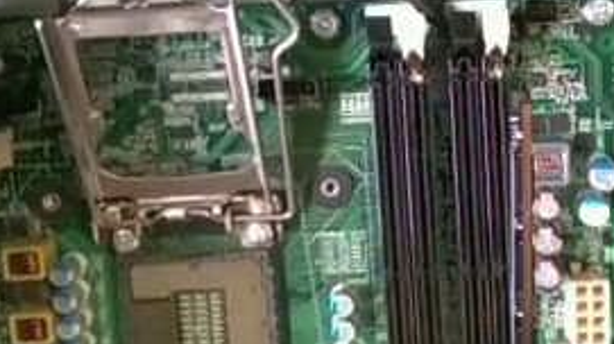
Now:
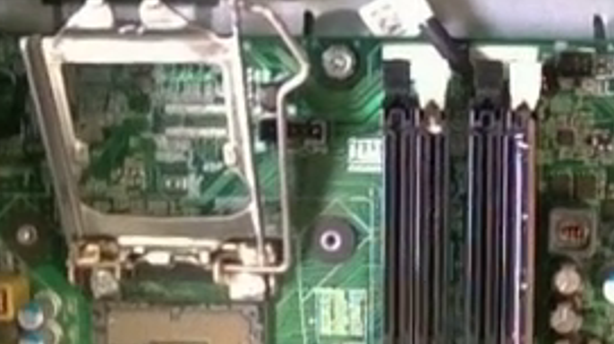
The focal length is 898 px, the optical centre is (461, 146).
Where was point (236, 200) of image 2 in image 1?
[241, 156]
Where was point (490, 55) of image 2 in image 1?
[463, 8]
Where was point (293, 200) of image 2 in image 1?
[293, 153]
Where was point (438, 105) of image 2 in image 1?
[418, 56]
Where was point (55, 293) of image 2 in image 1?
[81, 253]
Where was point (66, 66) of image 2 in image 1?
[79, 43]
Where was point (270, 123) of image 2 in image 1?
[268, 83]
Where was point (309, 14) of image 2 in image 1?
out of view
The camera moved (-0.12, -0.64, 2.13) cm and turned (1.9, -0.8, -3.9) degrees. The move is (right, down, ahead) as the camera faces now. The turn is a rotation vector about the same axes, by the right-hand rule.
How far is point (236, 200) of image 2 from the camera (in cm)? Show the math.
Match in image 1: (241, 156)
Lens distortion: small
Without the rotation = (241, 156) rotated by (-1.9, 0.8, 3.9) degrees = (253, 171)
Parallax in y = 171 - 200 = -29 px
Pixels from centre = 171 - 146 = 25 px
Depth = (focal length * move down - pixels from centre * move ahead) / parallax = (898 * (-0.64) - 25 * 2.13) / (-29) = (-574.72 - 53.25) / (-29) = -627.97 / (-29) = 21.7 cm
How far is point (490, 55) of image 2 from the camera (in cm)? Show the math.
Match in image 1: (463, 8)
Lens distortion: small
Without the rotation = (463, 8) rotated by (-1.9, 0.8, 3.9) degrees = (484, 39)
Parallax in y = 39 - 55 = -16 px
Pixels from centre = 39 - 146 = -107 px
Depth = (focal length * move down - pixels from centre * move ahead) / parallax = (898 * (-0.64) - (-107) * 2.13) / (-16) = (-574.72 - (-227.91)) / (-16) = -346.81 / (-16) = 21.7 cm
